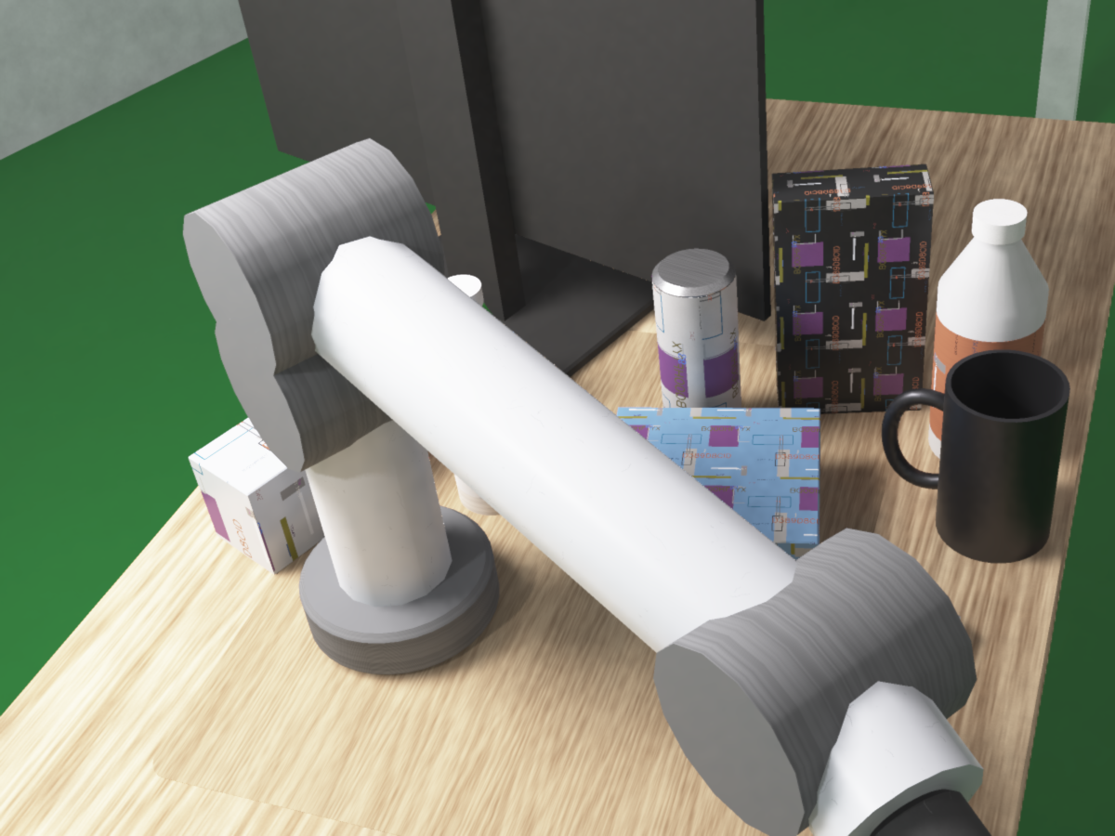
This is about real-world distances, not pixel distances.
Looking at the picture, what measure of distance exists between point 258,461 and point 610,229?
294mm

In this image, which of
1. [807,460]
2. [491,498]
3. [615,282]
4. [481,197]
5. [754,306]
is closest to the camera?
[491,498]

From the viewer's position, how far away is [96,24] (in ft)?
10.03

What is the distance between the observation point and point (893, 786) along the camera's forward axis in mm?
523

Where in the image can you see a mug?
(990, 453)

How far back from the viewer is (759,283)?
91.8cm

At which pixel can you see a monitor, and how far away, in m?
(544, 139), 0.979 m

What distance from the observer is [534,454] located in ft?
2.01

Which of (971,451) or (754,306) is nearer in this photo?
(971,451)

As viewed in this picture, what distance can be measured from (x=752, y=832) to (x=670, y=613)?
0.630 ft

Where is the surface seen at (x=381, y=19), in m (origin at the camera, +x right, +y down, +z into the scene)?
(-0.129, -0.291, 1.025)

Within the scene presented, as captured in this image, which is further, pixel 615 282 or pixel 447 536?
pixel 615 282

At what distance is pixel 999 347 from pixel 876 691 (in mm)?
358

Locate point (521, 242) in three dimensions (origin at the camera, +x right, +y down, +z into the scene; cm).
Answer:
(-3.0, -14.7, 117.2)

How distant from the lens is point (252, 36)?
1.15 metres

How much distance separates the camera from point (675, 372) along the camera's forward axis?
0.91 meters

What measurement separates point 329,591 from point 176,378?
152.9cm

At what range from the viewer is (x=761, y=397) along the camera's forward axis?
0.99 meters

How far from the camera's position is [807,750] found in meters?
0.53
